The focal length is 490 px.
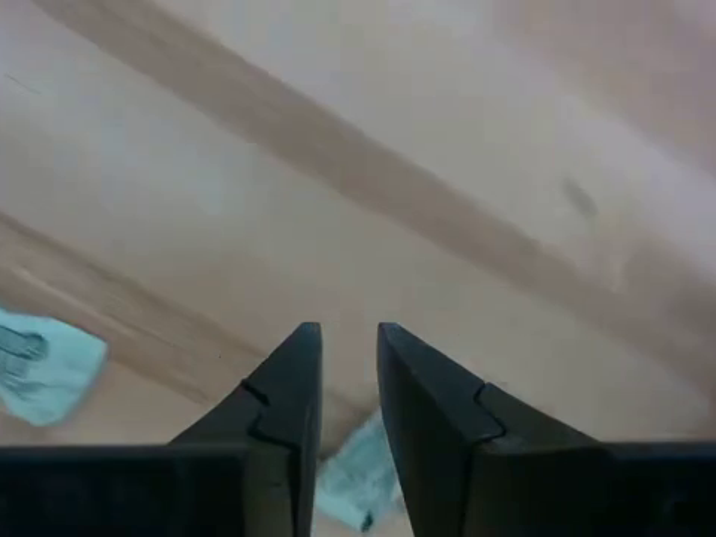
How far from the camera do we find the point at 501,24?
0.142 m

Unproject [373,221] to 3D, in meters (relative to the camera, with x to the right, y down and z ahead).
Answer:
(0.004, -0.014, 0.145)

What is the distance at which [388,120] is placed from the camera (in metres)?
0.142

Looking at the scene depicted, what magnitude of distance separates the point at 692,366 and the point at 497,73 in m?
0.110

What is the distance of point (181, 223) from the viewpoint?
13.9 cm

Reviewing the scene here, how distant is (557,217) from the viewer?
0.151 m

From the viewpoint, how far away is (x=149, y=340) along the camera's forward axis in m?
0.142

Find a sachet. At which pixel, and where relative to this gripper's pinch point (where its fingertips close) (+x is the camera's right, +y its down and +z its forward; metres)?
(354, 470), offset (-0.002, 0.045, 0.041)

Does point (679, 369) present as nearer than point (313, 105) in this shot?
No

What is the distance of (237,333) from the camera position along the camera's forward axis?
14.5 centimetres

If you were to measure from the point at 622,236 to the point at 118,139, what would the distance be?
0.500 ft

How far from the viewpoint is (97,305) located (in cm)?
13.9

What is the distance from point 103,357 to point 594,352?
0.494ft

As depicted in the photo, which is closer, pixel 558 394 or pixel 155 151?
pixel 155 151

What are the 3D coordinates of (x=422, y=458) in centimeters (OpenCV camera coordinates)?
(1.1, 3.2, 8.3)

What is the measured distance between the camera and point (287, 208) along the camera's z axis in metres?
0.142
